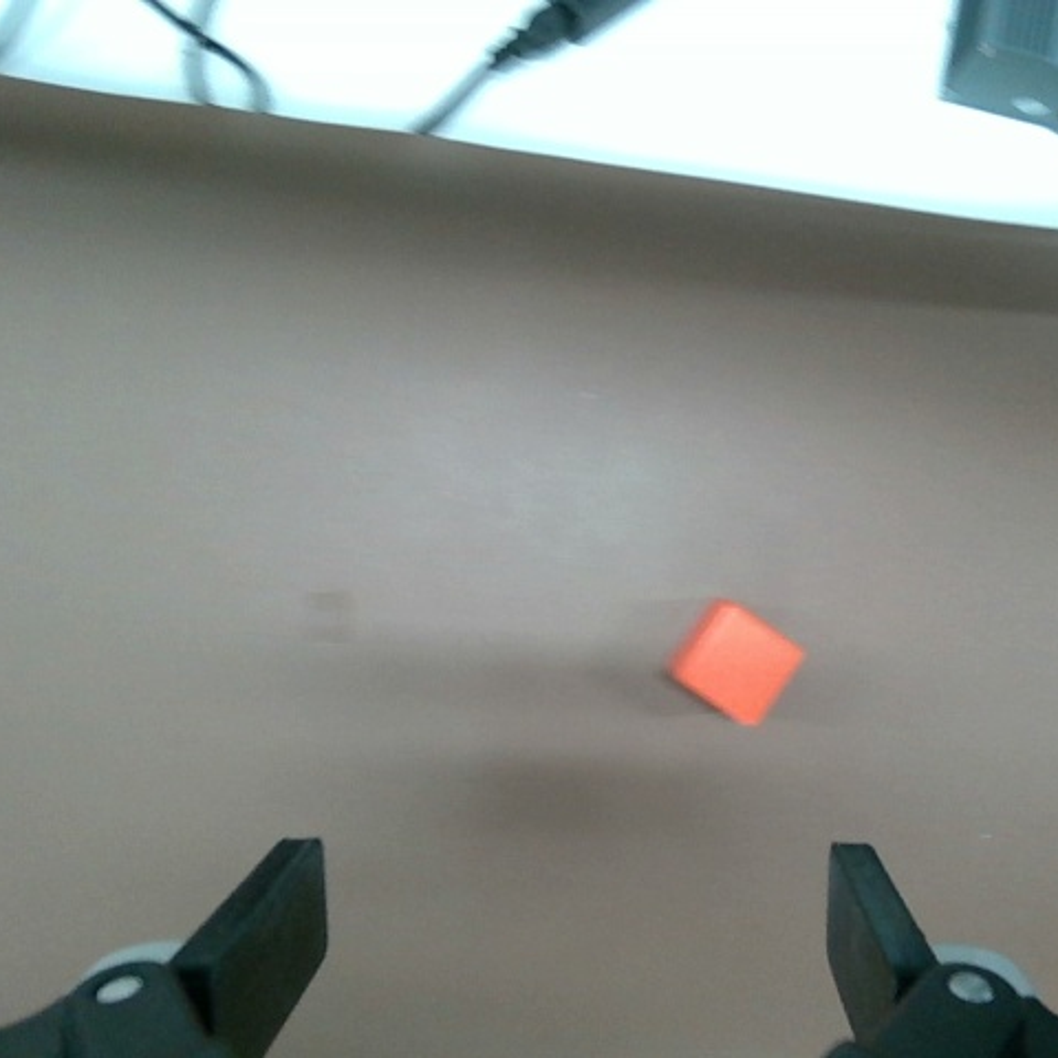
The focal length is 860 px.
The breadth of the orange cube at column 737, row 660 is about 5.7cm.
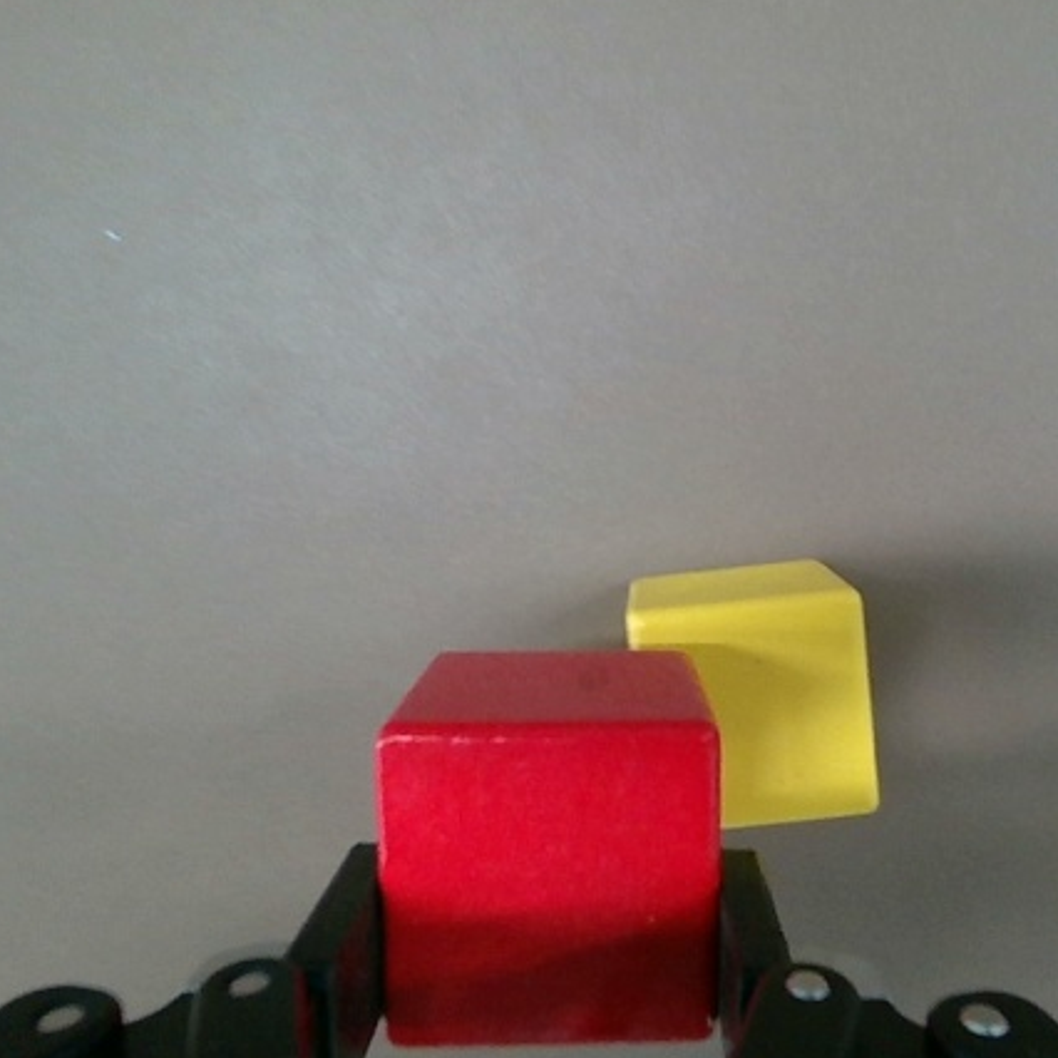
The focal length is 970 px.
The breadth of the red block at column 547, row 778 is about 4.9cm.
